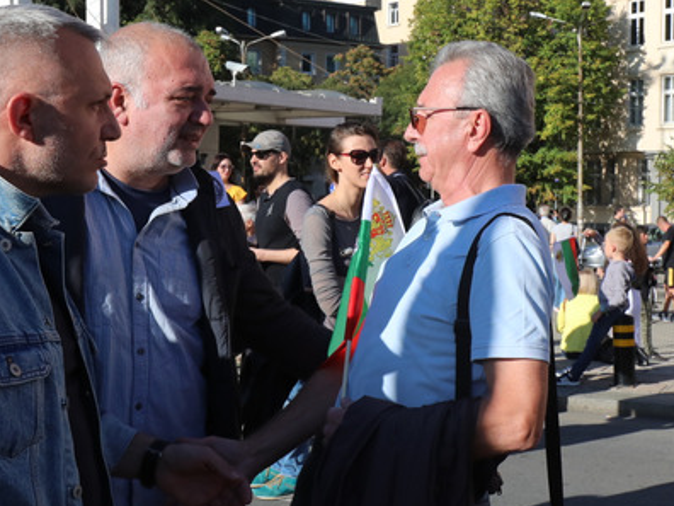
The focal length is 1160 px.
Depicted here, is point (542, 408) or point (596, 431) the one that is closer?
point (542, 408)

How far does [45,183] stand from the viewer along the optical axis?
2.22m

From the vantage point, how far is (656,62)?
161 ft

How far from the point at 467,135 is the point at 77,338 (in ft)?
3.29

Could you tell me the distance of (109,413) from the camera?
9.76 feet

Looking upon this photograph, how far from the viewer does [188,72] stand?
3174mm

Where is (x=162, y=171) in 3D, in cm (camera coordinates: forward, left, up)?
(315, 46, 22)

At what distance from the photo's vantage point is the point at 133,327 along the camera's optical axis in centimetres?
306

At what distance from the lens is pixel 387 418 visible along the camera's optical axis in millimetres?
2442

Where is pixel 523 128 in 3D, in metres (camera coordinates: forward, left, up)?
(2.78, -0.45, 0.30)

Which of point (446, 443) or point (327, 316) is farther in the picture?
point (327, 316)

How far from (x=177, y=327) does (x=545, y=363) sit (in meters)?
1.10

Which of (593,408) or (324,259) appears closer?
(324,259)

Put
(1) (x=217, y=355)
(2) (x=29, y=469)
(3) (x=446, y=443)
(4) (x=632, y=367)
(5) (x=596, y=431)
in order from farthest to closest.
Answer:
(4) (x=632, y=367) > (5) (x=596, y=431) > (1) (x=217, y=355) > (3) (x=446, y=443) > (2) (x=29, y=469)

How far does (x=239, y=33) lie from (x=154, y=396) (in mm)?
65266

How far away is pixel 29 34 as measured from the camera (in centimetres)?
220

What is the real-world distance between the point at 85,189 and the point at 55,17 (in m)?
0.33

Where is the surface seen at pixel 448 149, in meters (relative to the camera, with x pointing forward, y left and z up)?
(2.74, -0.27, 0.25)

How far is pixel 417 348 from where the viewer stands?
2.57 m

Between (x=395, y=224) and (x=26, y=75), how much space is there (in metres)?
1.37

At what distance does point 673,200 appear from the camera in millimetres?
44607

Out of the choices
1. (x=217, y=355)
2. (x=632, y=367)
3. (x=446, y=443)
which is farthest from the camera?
(x=632, y=367)

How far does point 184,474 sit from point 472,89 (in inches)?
44.2
